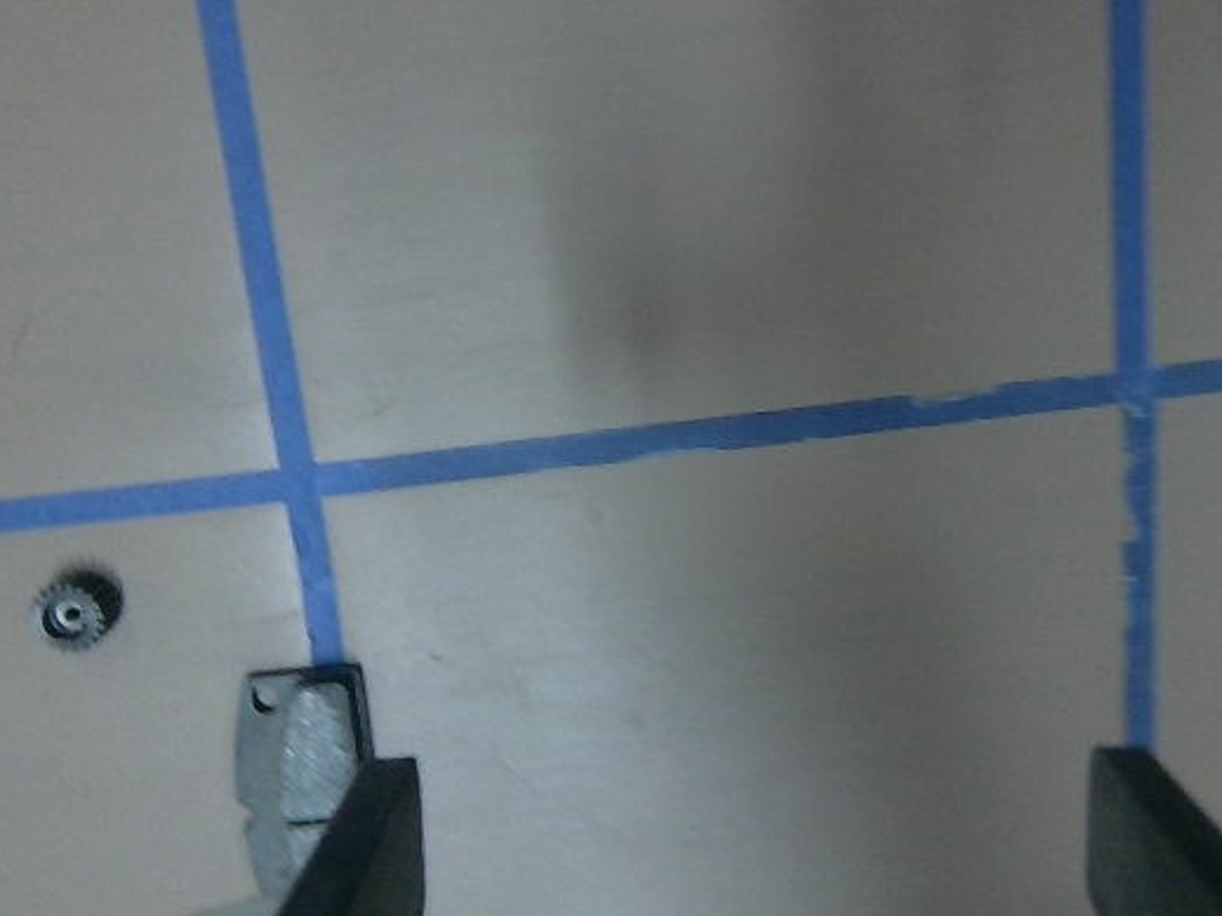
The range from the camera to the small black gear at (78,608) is 312 mm.
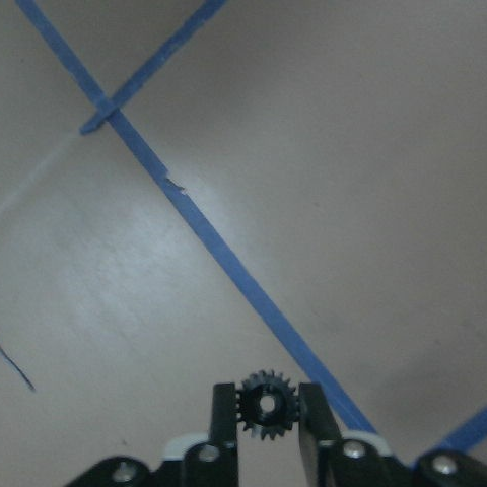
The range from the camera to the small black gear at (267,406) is 147 mm.
